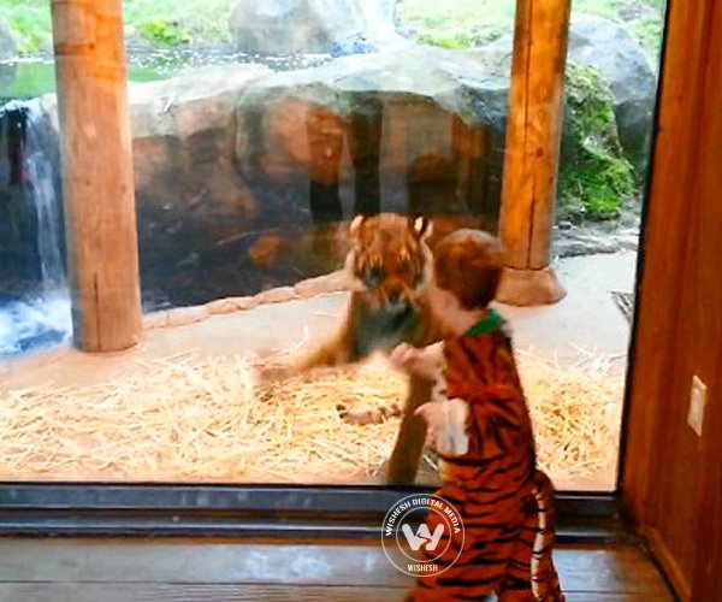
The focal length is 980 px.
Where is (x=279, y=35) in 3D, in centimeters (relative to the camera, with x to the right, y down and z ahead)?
(-21, -69, 254)

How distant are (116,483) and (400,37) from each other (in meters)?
1.28

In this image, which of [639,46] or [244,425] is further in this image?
[244,425]

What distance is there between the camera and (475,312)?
4.84ft

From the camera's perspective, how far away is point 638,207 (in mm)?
2018

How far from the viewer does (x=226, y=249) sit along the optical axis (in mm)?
2859

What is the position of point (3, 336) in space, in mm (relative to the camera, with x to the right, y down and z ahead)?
(-1098, 109, 3000)

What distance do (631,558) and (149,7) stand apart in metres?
1.76

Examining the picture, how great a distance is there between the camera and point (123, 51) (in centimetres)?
269

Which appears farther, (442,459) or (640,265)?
(640,265)

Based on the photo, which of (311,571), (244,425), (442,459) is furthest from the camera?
(244,425)

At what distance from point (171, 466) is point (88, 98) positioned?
3.85ft

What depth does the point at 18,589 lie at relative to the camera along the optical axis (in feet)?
5.90

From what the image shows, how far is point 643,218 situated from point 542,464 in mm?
644

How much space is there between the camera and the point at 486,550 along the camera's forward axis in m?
1.56

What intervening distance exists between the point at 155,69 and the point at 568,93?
1.15m

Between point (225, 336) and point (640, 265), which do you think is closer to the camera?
point (640, 265)

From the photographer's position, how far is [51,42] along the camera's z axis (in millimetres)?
2662

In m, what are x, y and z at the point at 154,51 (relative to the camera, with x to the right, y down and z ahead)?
(-0.55, -0.67, 2.63)

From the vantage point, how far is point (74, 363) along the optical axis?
2912 mm

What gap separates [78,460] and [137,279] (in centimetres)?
80

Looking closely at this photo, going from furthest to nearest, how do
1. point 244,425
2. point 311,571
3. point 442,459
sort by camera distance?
point 244,425
point 311,571
point 442,459

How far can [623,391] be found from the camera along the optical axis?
2.10 m
